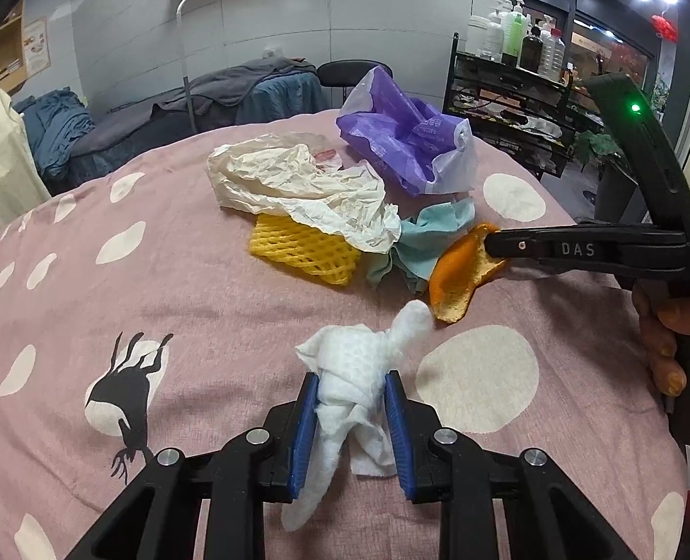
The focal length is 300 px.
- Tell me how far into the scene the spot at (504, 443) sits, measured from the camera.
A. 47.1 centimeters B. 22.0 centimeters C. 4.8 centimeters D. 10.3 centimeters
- D. 10.3 centimeters
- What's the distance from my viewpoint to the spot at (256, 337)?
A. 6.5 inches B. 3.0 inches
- A. 6.5 inches
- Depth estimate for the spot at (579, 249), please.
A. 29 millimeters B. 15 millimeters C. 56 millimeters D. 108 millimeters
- D. 108 millimeters
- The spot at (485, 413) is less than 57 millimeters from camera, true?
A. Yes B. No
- B. No
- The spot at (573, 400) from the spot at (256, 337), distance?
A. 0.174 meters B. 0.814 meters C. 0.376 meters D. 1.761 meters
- A. 0.174 meters
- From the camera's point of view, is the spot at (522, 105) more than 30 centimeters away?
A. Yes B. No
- A. Yes
